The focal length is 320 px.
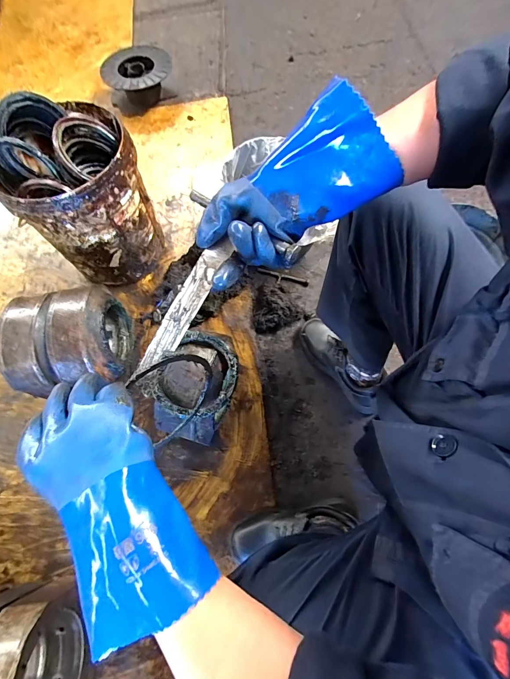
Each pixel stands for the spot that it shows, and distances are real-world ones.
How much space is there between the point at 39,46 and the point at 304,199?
1.76 m

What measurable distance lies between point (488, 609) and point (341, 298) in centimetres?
45.2

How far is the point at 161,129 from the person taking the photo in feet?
3.64

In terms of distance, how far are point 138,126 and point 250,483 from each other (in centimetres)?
120.3

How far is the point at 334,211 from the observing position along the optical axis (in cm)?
31.1

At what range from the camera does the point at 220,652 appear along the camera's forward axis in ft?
0.74

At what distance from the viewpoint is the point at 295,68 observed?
123.6 centimetres

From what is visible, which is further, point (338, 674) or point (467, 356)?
point (467, 356)

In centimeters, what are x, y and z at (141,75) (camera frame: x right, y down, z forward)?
(-39.5, -91.6, 110.6)

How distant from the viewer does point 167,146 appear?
106.5 cm

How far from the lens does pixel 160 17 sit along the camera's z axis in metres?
1.36

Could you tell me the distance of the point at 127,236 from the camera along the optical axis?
0.77 meters

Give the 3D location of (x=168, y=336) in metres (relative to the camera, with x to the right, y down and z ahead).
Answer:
(-0.100, -0.003, 0.367)

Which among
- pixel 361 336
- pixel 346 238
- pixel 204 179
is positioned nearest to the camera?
pixel 346 238

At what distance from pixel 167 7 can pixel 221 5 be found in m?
0.24

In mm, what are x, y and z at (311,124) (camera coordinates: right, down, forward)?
(48, -183, 275)

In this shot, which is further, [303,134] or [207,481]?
[207,481]

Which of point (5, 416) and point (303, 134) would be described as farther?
point (5, 416)

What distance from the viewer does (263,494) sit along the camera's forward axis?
699 millimetres

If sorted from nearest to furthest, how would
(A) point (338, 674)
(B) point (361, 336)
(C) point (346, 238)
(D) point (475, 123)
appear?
(A) point (338, 674) < (D) point (475, 123) < (C) point (346, 238) < (B) point (361, 336)

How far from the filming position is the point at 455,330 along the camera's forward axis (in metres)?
0.32

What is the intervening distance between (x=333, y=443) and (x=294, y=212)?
1.891 ft

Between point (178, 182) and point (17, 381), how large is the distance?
75.1cm
